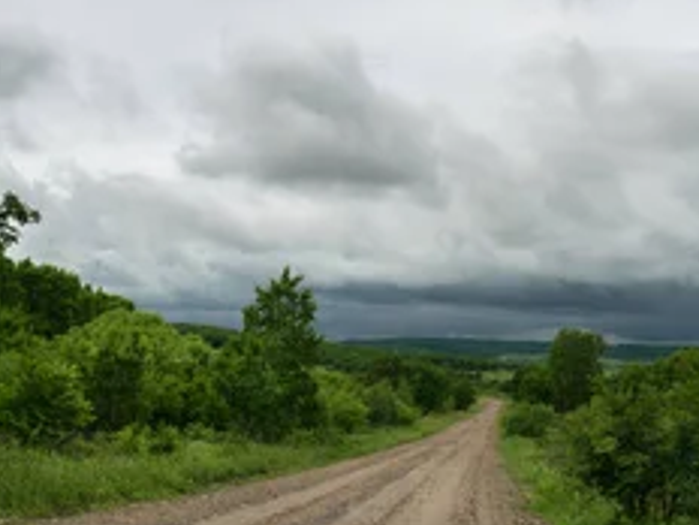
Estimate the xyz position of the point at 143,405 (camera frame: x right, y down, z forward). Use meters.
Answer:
(-8.69, 5.91, 41.36)

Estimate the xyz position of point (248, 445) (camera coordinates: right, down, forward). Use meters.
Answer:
(-4.44, 7.76, 43.10)

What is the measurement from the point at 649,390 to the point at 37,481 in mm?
14982

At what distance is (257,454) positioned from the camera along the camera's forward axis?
40195mm

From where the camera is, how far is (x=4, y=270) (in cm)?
2671

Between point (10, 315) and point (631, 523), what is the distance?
42.3 metres

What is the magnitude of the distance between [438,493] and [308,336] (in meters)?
19.6

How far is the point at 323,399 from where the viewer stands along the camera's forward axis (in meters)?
58.2

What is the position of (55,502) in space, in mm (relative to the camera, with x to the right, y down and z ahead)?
(-6621, 5325, 22259)

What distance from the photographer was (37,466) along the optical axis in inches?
931

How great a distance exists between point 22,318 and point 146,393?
22.4 meters

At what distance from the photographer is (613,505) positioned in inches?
1036

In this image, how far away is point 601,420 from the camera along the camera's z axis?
2467 centimetres

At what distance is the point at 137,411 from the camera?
1613 inches

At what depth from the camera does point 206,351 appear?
61771mm

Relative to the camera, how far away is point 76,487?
931 inches
